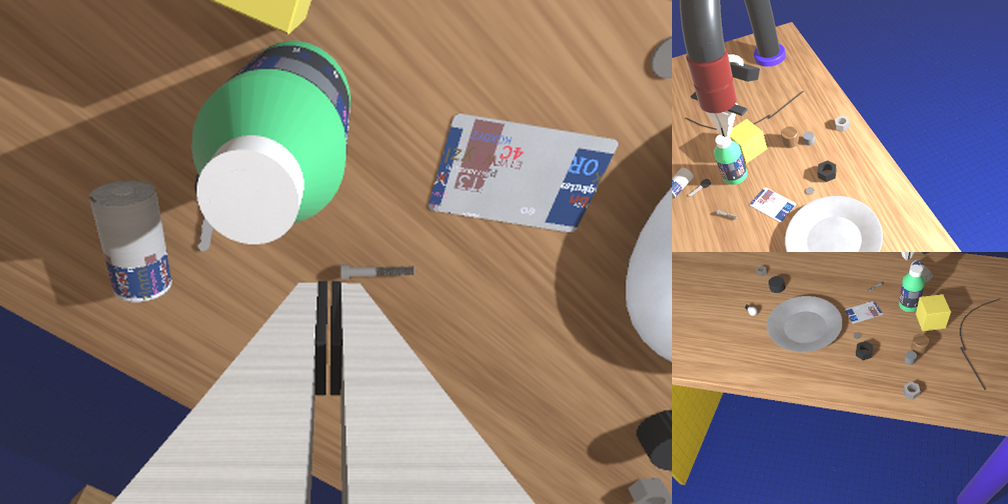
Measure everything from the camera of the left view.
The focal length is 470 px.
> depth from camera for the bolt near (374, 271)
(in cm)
Around 28.0 cm.
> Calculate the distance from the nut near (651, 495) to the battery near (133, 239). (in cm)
Around 43.4 cm.
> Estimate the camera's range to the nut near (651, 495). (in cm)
Around 37.0 cm.
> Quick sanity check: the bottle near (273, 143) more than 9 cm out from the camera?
Yep.
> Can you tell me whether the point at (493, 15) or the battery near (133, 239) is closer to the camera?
The point at (493, 15).
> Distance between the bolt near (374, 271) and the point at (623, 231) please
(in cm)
Around 14.3 cm.
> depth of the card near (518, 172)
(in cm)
Around 25.1 cm.
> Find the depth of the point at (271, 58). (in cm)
Around 18.1 cm.
